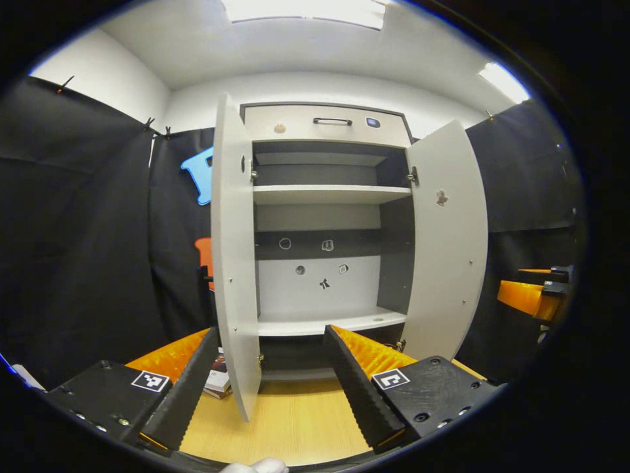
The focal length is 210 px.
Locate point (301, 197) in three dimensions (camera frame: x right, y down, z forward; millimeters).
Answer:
(-33, -116, 535)

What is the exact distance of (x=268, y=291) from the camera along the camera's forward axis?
672 millimetres

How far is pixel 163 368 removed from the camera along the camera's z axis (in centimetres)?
6.9

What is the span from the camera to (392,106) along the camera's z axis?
1142mm

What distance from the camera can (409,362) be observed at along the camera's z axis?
0.299 ft

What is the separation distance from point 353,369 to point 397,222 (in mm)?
591

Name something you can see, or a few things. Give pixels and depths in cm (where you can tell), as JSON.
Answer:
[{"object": "dark handle", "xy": [333, 121], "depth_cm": 44.6}, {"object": "white double-door shoe cabinet", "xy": [325, 194]}]

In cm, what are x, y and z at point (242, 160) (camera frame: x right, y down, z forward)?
(-12.2, -15.2, 32.5)

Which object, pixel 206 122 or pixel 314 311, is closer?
pixel 314 311

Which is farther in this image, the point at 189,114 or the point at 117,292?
the point at 189,114

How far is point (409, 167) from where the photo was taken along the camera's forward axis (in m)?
0.491

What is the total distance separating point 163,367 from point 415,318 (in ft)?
1.789

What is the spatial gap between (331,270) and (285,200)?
31.9 cm

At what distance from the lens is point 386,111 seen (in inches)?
18.32

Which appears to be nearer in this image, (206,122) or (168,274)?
(168,274)

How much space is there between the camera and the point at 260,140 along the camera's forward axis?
0.421 m

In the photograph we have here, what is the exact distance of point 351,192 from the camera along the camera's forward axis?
49.1 centimetres

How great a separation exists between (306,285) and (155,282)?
71.1cm
